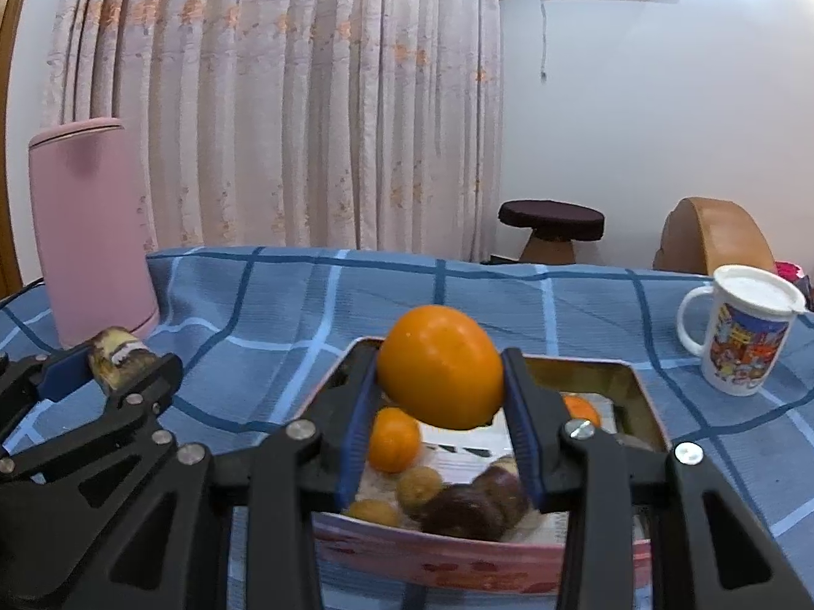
Input: check: width of the smooth orange at pixel [439, 366] < 9 centimetres?
Output: yep
